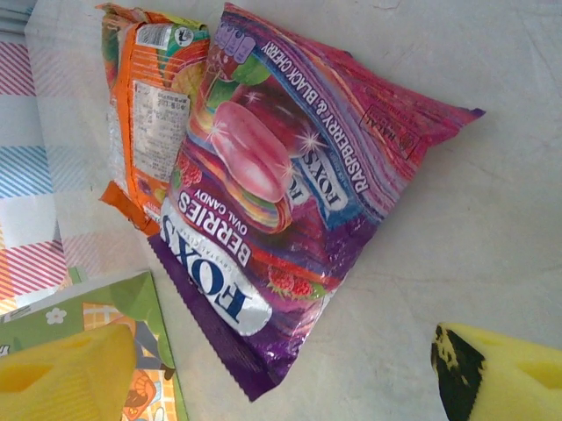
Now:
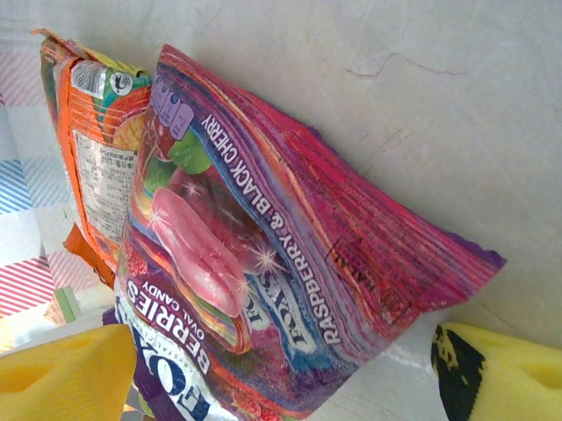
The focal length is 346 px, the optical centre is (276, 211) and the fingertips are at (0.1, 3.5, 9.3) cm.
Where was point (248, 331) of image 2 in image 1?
[290, 208]
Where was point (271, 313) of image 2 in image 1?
[311, 186]
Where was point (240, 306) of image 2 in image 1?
[284, 189]
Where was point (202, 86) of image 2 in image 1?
[261, 24]
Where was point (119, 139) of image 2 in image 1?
[177, 83]
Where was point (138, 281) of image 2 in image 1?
[191, 190]
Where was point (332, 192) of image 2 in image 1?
[364, 81]
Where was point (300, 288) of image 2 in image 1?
[336, 157]
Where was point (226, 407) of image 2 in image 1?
[262, 291]
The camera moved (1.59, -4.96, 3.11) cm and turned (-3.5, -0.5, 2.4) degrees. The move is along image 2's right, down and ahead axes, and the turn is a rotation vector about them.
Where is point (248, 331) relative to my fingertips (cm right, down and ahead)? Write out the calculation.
In image 1: (290, 208)
Lens distortion: small
Without the rotation = (290, 208) rotated by (3.5, 0.5, -2.4) degrees = (292, 186)
Parallax in y = 186 - 331 = -145 px
Pixels from centre = 186 - 211 = -25 px
Depth = (focal length × move down - pixels from centre × move ahead) / parallax = (346 × (-4.96) - (-25) × 3.11) / (-145) = (-1716.16 - (-77.75)) / (-145) = -1638.41 / (-145) = 11.3 cm
Right of the camera = (x - centre x) × depth / focal length = (248 - 276) × 11.3 / 346 = -0.9 cm
Down from the camera = (y - centre y) × depth / focal length = (331 - 211) × 11.3 / 346 = 3.9 cm
From the fingertips = (right, down, depth) - fingertips = (-0.9, 3.9, 11.3) - (0.1, 3.5, 9.3) = (-1.0, 0.4, 2.0) cm
Would the fingertips close on that exact spot? no
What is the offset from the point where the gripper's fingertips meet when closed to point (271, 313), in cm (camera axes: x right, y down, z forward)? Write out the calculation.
In image 1: (311, 186)
Lens distortion: small
Without the rotation = (311, 186) rotated by (3.5, 0.5, -2.4) degrees = (313, 163)
Parallax in y = 163 - 313 = -150 px
Pixels from centre = 163 - 211 = -48 px
Depth = (focal length × move down - pixels from centre × move ahead) / parallax = (346 × (-4.96) - (-48) × 3.11) / (-150) = (-1716.16 - (-149.28)) / (-150) = -1566.88 / (-150) = 10.4 cm
Right of the camera = (x - centre x) × depth / focal length = (271 - 276) × 10.4 / 346 = -0.2 cm
Down from the camera = (y - centre y) × depth / focal length = (313 - 211) × 10.4 / 346 = 3.1 cm
From the fingertips = (right, down, depth) - fingertips = (-0.2, 3.1, 10.4) - (0.1, 3.5, 9.3) = (-0.3, -0.4, 1.1) cm
Would the fingertips close on that exact spot? maybe
